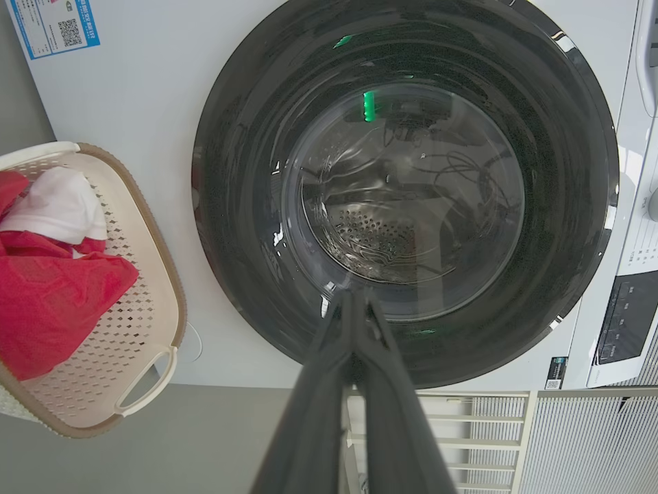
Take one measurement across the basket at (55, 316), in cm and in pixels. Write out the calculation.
Physical size ≈ 26.6 cm
Edges: (55, 143), (55, 431)
Size in pixels = 431 - 143 = 288 px
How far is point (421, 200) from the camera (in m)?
0.409
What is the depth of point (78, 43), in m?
0.357
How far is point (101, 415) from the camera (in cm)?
34.6
